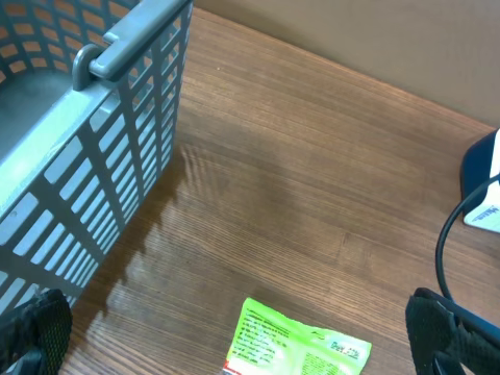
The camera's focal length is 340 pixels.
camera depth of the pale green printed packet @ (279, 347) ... 0.34m
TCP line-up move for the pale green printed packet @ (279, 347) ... right by 0.04m, down by 0.22m
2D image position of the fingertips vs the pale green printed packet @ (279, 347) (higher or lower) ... higher
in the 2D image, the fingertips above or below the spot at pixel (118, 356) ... above
